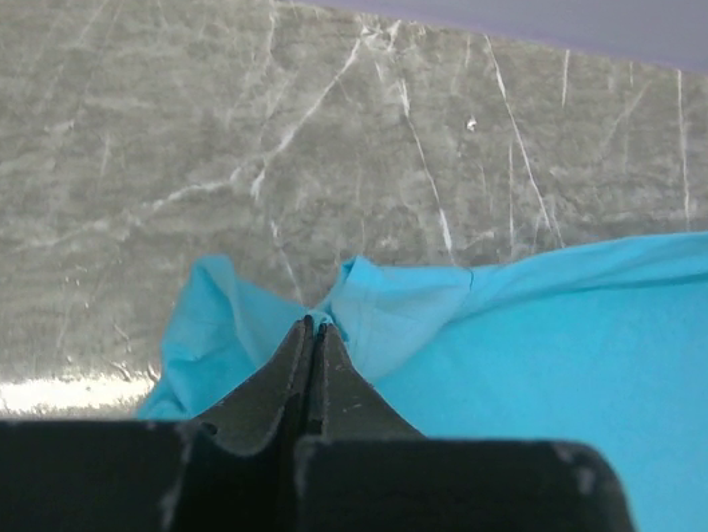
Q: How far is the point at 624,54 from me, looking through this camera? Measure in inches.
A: I'd say 20.7 in.
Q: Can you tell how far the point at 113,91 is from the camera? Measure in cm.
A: Maybe 33.1 cm.
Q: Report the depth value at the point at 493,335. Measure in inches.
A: 15.2 in from the camera.
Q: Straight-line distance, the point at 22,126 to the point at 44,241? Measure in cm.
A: About 7.3 cm, straight-line.
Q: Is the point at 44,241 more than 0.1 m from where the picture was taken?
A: Yes.
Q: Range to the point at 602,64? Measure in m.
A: About 0.512 m from the camera.
